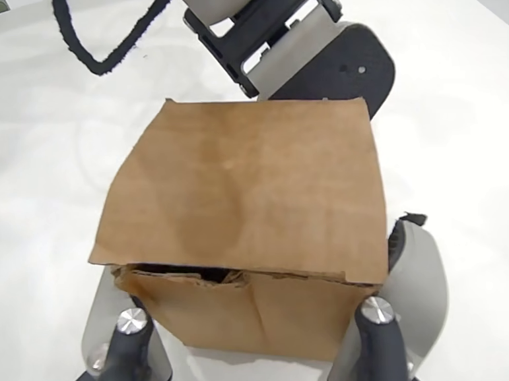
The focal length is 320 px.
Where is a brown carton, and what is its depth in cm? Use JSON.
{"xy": [243, 219], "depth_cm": 8.3}
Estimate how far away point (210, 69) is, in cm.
27.9
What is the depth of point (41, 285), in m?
0.184
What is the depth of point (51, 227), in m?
0.205
